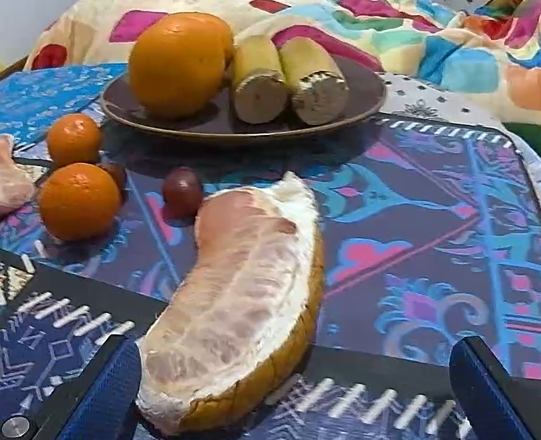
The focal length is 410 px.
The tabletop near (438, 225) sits 18.1 cm from the camera.
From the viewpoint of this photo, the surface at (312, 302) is 12.0 cm away.
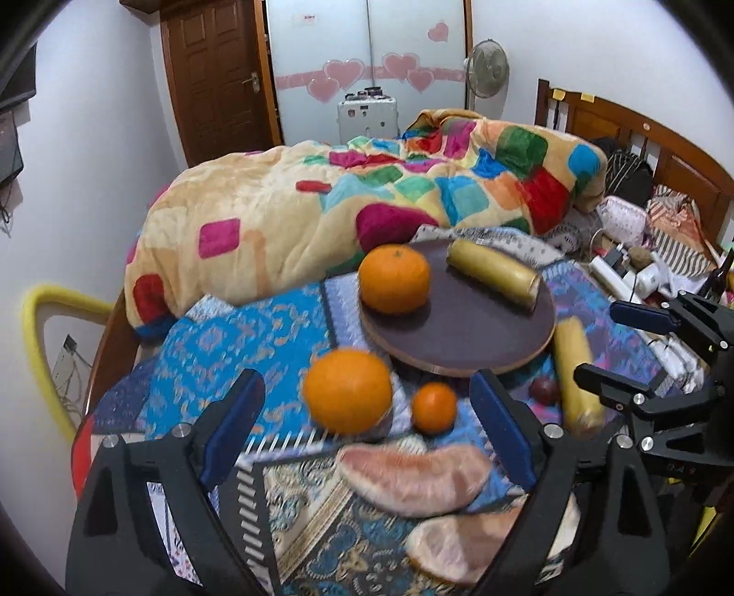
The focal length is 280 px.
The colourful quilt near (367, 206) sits 45.9 cm from the camera.
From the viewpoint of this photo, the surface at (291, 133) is 168.6 cm away.
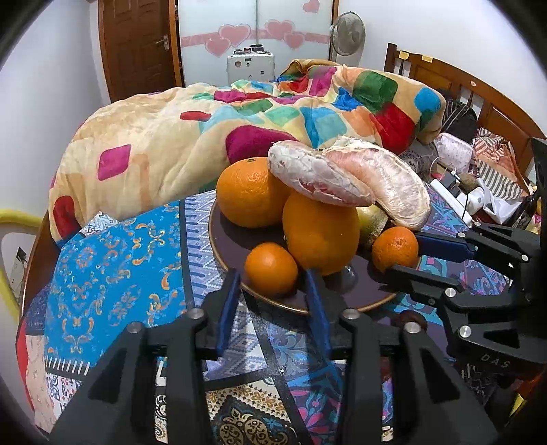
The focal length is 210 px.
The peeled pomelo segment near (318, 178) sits 10.0 cm from the camera.
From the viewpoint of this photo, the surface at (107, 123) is 39.7 cm away.
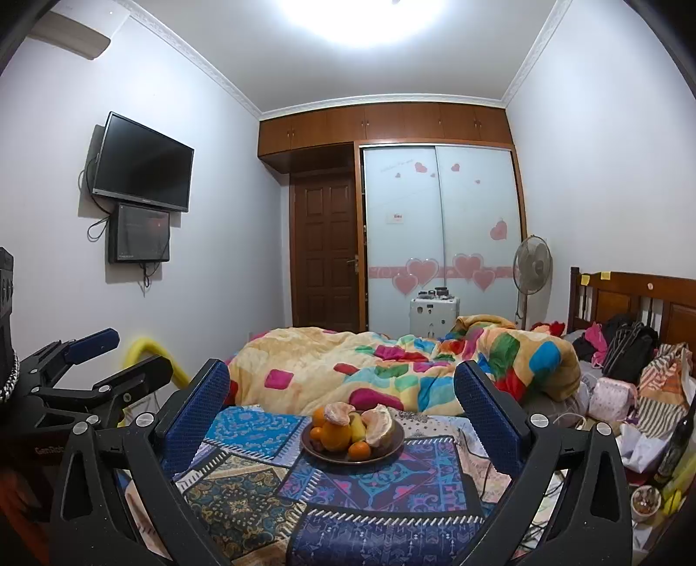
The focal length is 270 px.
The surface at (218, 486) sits 30.1 cm from the camera.
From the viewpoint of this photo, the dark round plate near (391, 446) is 41.3 cm away.
